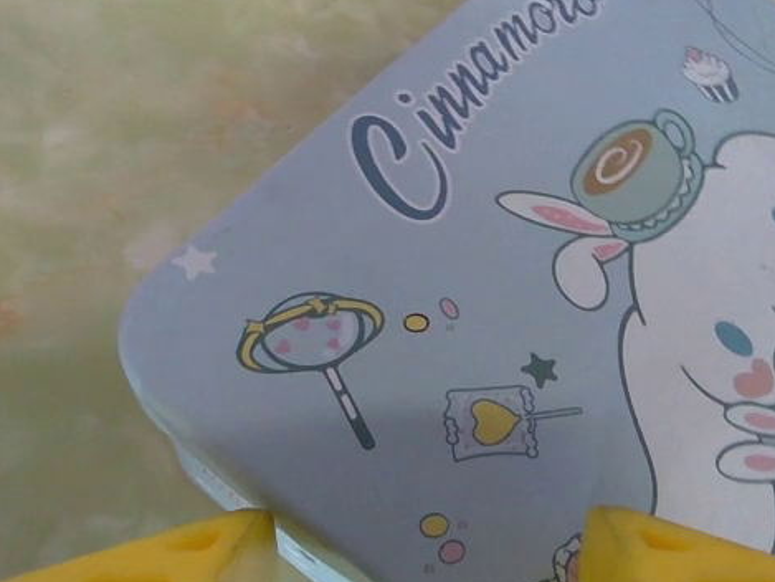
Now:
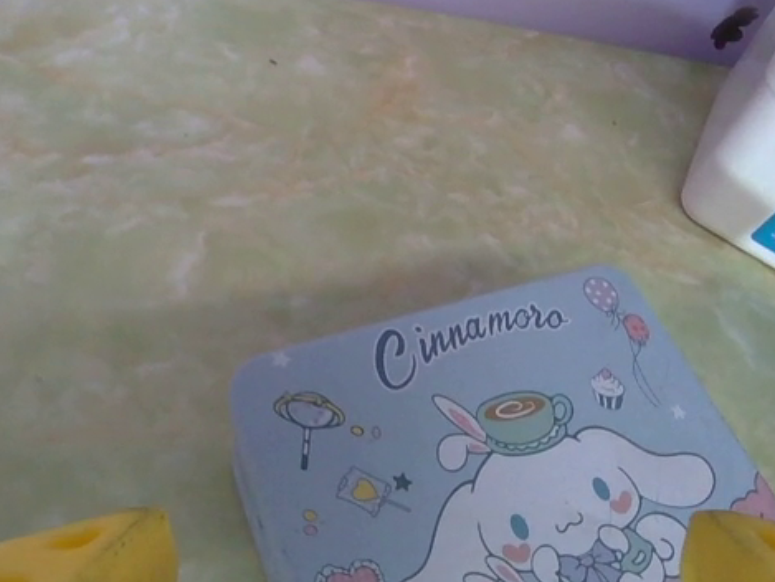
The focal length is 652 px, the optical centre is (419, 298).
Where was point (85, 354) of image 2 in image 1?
out of view
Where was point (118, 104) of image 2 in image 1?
out of view
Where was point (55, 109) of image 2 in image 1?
out of view
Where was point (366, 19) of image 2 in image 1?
out of view
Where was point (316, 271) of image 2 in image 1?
[101, 88]
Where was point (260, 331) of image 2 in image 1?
out of view
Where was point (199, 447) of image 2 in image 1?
out of view
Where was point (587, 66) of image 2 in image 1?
out of view
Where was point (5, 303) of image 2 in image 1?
out of view
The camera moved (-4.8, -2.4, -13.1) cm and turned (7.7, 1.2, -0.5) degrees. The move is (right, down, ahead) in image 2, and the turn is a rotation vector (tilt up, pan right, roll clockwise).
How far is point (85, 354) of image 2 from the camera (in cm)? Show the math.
Match in image 1: out of view, so can't triangulate
Depth ≈ 27.6 cm
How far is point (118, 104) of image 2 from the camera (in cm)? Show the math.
Match in image 1: out of view, so can't triangulate
Depth ≈ 35.8 cm
